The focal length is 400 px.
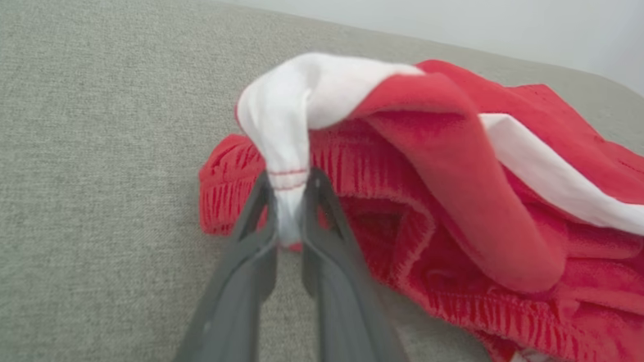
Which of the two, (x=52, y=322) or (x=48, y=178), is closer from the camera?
(x=52, y=322)

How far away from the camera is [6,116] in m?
0.142

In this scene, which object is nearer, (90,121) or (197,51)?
(90,121)

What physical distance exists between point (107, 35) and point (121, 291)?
0.149 metres

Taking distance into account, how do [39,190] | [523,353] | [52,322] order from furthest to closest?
[523,353], [39,190], [52,322]

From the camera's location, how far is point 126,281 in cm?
12.3

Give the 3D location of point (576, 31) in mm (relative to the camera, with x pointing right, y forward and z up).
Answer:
(437, 693, 258)

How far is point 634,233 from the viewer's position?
178mm

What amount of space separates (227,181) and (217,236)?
24 mm

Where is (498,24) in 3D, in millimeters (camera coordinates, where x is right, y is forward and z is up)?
(276, 625, 245)

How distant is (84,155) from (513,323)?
164 mm

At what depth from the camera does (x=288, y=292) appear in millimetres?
143

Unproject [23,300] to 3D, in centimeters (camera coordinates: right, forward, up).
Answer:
(-8.5, 10.8, -3.5)

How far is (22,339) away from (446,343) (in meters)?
0.138

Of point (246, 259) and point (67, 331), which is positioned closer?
point (246, 259)

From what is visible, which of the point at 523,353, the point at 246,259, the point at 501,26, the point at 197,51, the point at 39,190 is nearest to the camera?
the point at 246,259

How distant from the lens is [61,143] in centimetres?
14.4

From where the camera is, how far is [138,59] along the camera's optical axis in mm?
193

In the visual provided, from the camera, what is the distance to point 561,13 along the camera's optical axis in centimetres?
64.8

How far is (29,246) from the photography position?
117mm

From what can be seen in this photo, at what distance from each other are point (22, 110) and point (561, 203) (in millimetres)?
223

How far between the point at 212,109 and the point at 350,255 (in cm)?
13.5

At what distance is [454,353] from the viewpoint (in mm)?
156
